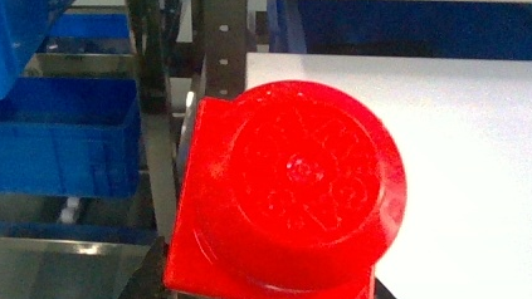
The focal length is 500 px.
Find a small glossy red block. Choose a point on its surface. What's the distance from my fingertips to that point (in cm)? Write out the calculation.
Where the fingertips would meet: pixel (250, 254), depth ≈ 10.1 cm
Small glossy red block: pixel (292, 204), depth ≈ 6.5 cm
Ahead = object depth − fingertip depth = 6.5 − 10.1 = -3.6 cm
Right of the fingertips ≈ 0.2 cm
Down from the fingertips ≈ -1.5 cm
Straight-line distance = √(ahead² + right² + down²) = √((-3.6)² + 0.2² + (-1.5)²) = 3.9 cm
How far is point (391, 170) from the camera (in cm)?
6.9
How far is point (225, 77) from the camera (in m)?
0.672
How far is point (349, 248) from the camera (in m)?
0.062
